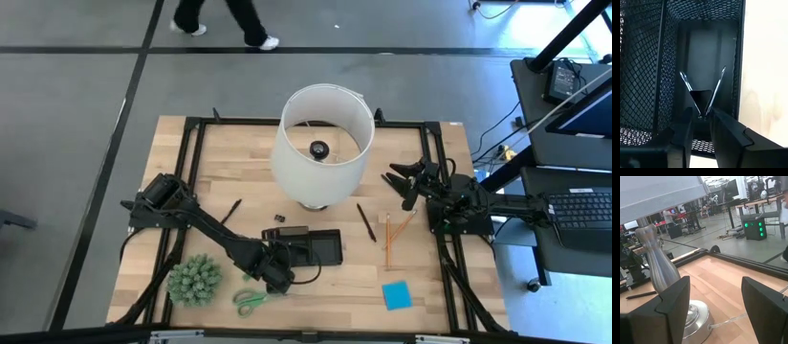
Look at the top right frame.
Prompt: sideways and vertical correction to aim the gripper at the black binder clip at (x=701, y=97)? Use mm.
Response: right by 5 mm, up by 2 mm

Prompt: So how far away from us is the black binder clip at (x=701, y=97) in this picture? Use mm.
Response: 133 mm

